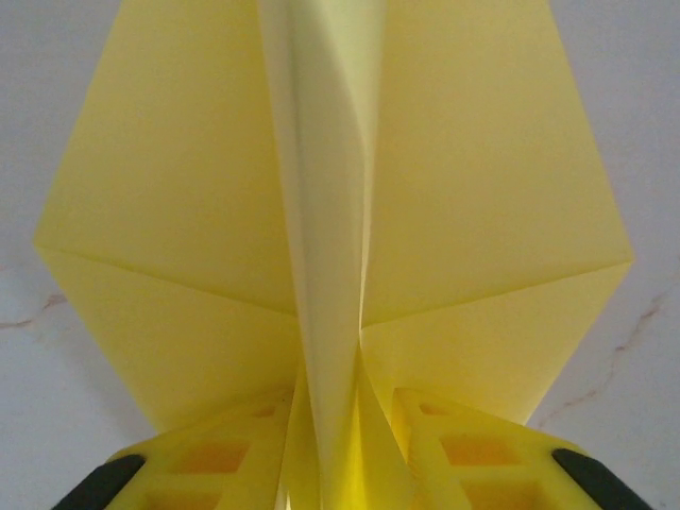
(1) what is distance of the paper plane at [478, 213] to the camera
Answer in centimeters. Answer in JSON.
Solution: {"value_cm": 9.8}
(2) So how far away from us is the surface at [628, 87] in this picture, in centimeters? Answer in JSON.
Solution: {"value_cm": 9.9}
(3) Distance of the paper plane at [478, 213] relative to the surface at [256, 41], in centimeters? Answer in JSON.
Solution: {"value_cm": 6.3}
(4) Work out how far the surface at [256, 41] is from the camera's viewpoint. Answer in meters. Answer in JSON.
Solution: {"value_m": 0.090}
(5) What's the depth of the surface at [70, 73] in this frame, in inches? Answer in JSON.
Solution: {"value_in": 3.6}
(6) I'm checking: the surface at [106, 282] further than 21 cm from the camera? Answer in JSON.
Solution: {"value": false}
